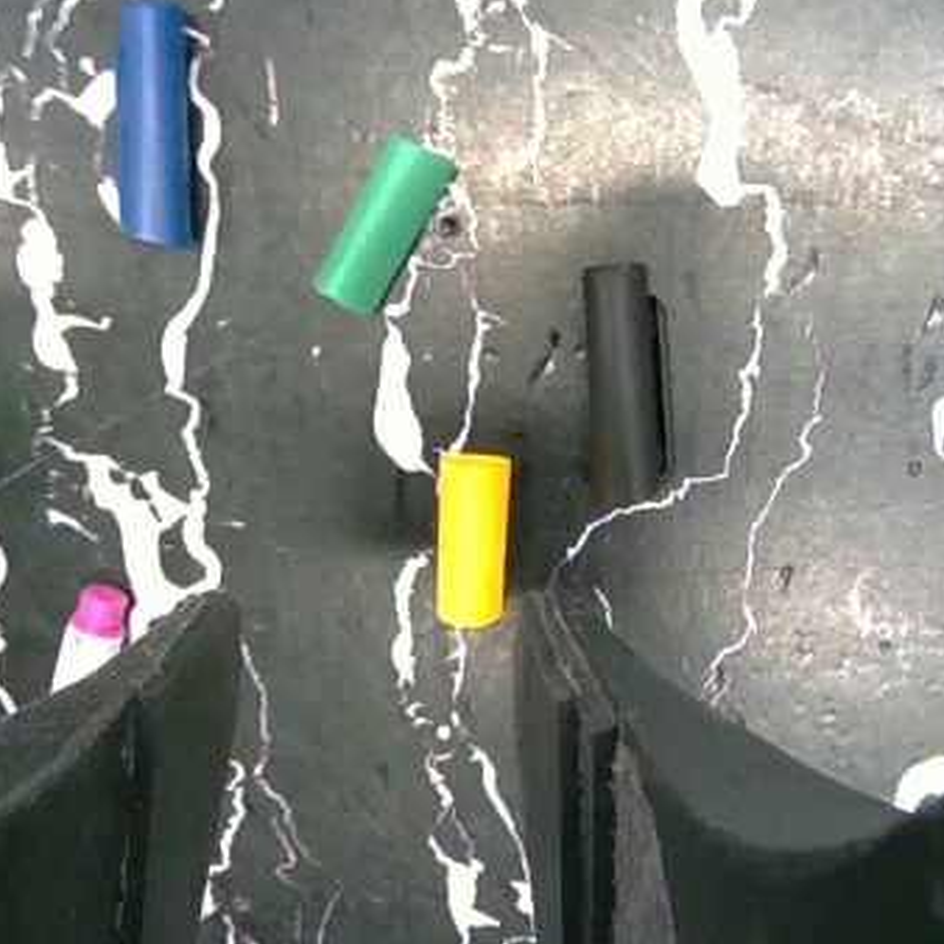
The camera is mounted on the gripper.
[request] How much length does the yellow cap @ <473, 478> have (centimeters)? A rough figure will do. Digits only.
[reply] 3
[request] Please, the length of the green cap @ <411, 177> (centimeters)? A rough figure will do. Digits only.
[reply] 3
[request] What is the true 3D distance from the yellow cap @ <473, 478> to the green cap @ <411, 177> (centimeters)? A rough figure will do. Digits only.
[reply] 5
[request] I'd like the distance from the camera to the yellow cap @ <473, 478>. [centimeters] A rough figure will do. Digits only.
[reply] 19
